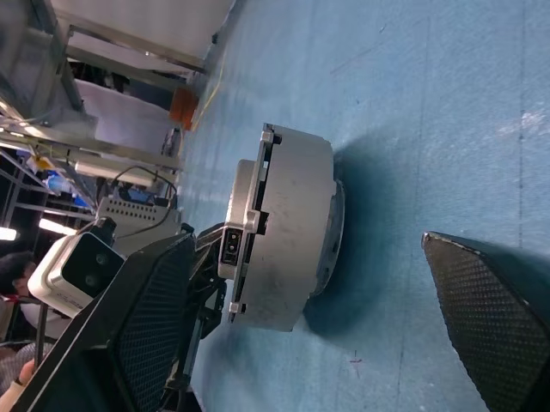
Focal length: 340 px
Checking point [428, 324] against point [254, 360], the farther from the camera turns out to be point [254, 360].
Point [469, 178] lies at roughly 10.4 centimetres from the camera.
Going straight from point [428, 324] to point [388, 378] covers 2.5 centimetres.
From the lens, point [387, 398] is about 11.3 centimetres away.
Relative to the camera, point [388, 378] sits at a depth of 11.4 centimetres.
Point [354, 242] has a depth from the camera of 15.1 centimetres.
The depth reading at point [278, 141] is 13.9 centimetres.
